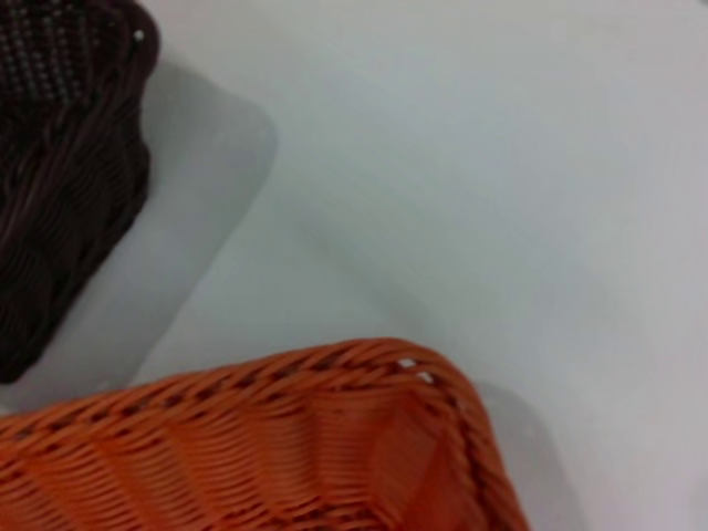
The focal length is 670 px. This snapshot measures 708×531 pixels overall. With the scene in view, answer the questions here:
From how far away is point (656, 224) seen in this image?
329 mm

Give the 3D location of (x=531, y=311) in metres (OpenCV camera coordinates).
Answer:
(0.079, 0.021, 0.313)

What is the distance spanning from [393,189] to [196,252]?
10.7 cm

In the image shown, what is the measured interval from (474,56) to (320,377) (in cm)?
24.4

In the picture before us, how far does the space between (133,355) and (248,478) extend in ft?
0.333

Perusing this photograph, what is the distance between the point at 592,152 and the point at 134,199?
0.782 feet

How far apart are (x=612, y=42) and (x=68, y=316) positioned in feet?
1.081

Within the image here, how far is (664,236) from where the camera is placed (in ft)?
1.070

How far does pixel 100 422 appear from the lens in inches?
8.68

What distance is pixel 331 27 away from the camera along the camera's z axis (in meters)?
0.409

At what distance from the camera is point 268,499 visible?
10.11 inches

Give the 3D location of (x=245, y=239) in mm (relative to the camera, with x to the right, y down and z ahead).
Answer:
(-60, -14, 344)

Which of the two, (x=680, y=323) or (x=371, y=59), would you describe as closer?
(x=680, y=323)

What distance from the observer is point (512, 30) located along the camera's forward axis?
397mm

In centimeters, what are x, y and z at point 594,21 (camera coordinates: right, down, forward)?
(13.6, -14.3, 39.4)

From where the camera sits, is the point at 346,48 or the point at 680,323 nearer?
the point at 680,323

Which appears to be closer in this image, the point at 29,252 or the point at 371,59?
the point at 29,252

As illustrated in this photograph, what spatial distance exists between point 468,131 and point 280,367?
0.198 metres

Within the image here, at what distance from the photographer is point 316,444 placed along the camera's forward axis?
0.809 feet

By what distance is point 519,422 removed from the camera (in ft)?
0.951

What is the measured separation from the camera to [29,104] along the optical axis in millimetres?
372
